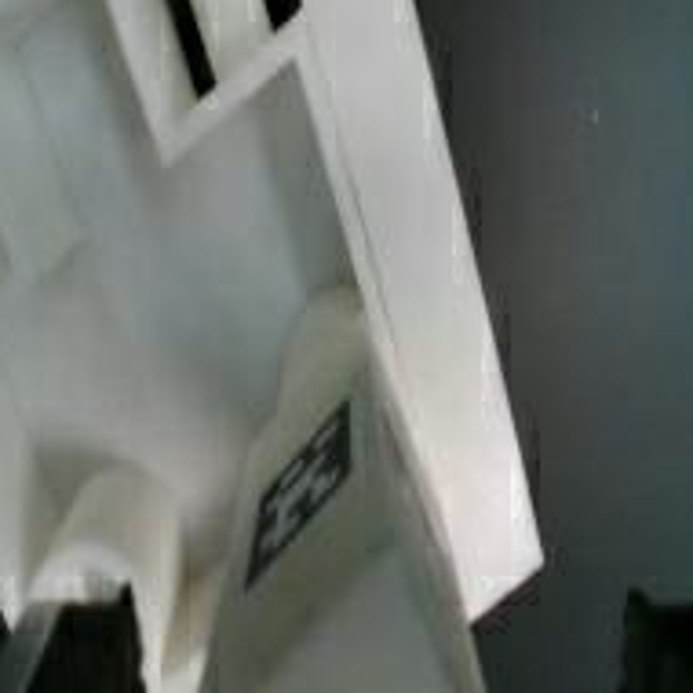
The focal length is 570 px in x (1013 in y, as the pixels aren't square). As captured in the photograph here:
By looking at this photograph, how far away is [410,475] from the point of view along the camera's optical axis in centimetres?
10.2

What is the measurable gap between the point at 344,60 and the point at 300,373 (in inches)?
1.63

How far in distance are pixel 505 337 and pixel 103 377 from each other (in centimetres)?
11.2

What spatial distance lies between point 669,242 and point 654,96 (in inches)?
0.92

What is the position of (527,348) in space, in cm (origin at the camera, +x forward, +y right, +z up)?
(16.4, 5.1, 0.0)

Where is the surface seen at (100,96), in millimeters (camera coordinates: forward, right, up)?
(145, -62, 36)

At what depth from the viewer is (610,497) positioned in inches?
6.81

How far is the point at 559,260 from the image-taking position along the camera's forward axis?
0.523 ft

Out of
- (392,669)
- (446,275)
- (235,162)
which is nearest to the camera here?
(392,669)

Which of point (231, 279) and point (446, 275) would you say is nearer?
point (446, 275)

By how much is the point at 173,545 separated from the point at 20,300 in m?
0.06

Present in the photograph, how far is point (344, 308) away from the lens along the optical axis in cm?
14.3

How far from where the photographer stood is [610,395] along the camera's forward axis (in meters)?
0.17

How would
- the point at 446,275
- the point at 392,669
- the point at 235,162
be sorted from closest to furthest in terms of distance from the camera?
the point at 392,669, the point at 446,275, the point at 235,162

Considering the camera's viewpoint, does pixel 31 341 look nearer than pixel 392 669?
No

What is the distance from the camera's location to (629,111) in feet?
0.50

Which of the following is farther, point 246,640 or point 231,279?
point 231,279

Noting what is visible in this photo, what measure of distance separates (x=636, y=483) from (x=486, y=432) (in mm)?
66

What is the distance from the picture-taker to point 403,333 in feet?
0.43

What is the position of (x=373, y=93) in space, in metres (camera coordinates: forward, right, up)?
(0.120, 0.006, 0.030)

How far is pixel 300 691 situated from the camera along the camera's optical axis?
67mm

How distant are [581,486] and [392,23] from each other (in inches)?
3.99

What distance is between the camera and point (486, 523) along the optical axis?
0.14m
